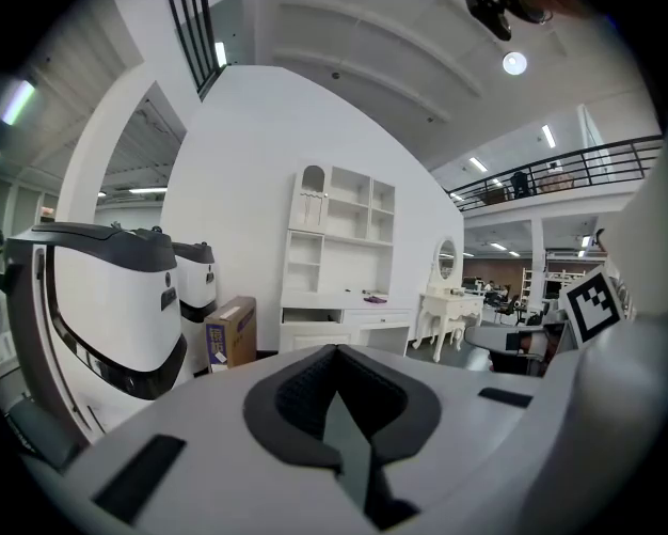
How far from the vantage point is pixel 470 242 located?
16.172ft

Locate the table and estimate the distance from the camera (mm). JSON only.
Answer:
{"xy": [350, 314], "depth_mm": 1007}

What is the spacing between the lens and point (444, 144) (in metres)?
3.517

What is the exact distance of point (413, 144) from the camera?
13.358 ft

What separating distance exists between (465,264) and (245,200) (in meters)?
8.009

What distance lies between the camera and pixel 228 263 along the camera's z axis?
1272 mm

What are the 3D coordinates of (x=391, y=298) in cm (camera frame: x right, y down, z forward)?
(56.4, 30.7, 152.8)

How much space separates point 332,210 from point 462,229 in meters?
2.294

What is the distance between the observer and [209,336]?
0.682m

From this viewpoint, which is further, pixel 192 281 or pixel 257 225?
pixel 257 225

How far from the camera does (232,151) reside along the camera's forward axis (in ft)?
4.016

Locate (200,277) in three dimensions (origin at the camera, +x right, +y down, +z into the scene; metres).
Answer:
(-0.838, 0.060, 0.838)

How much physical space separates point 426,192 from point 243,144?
2.314m

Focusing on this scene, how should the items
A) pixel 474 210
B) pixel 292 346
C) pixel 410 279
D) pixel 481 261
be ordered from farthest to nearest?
1. pixel 481 261
2. pixel 474 210
3. pixel 410 279
4. pixel 292 346

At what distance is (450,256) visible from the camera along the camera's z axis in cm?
215.8

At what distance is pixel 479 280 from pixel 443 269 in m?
5.121

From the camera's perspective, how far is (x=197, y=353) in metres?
0.756

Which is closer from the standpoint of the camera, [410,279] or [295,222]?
[295,222]
